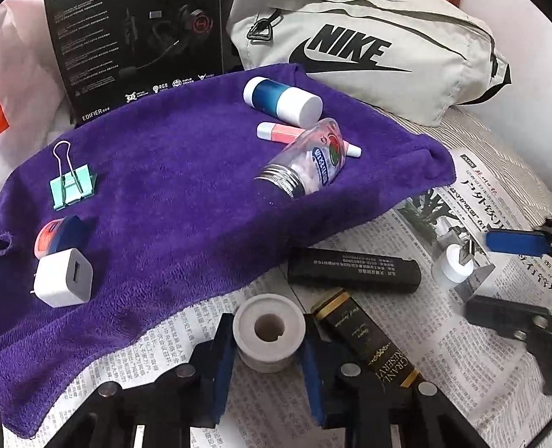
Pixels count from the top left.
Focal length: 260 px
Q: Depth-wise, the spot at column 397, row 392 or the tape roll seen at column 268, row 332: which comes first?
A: The spot at column 397, row 392 sits closer.
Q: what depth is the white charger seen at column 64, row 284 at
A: Maybe 9.9 centimetres.
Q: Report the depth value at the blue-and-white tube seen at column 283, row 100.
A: 21.6 centimetres from the camera.
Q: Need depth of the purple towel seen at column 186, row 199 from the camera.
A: Roughly 17.0 centimetres from the viewpoint.
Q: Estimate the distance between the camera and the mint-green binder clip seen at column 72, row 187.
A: 16.4 centimetres or so.
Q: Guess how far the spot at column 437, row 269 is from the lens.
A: Roughly 14.2 centimetres.
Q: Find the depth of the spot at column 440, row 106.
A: About 26.2 centimetres from the camera.
